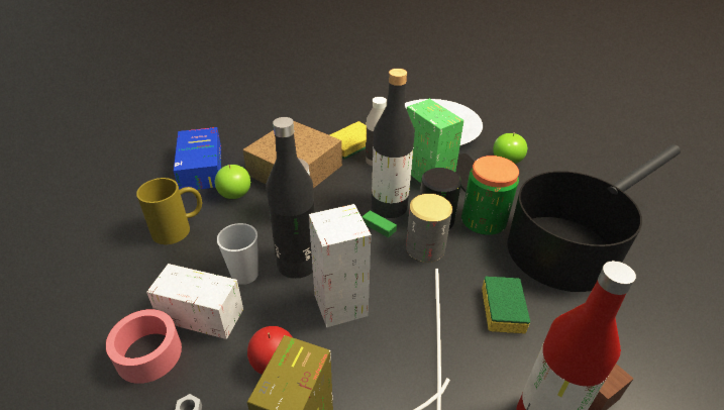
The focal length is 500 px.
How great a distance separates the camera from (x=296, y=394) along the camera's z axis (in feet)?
1.851

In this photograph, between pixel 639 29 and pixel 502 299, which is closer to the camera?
pixel 502 299

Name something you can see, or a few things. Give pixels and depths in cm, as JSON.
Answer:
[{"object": "cup", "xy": [243, 258], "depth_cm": 83.0}, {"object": "bottle", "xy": [575, 361], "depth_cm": 56.4}, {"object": "nut", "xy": [184, 404], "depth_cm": 69.9}, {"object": "mug", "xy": [168, 211], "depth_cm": 90.8}]

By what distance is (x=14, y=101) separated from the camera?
1378 millimetres

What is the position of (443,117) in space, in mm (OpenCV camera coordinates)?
(164, -177, 1018)

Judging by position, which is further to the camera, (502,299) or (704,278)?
(704,278)

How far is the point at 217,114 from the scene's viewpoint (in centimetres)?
133.2

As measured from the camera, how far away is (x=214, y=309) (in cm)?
74.6

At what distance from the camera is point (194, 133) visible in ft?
3.771

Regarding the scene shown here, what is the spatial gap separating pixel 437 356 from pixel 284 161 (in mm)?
381

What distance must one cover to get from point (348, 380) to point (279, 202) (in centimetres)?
29.0

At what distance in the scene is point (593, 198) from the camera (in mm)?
967

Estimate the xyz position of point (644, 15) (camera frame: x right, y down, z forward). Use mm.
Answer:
(1052, -706, 1910)

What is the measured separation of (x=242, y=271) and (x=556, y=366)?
511 millimetres

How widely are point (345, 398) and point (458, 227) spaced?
1.396ft

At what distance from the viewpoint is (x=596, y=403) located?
2.283 ft

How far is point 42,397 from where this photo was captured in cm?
71.1
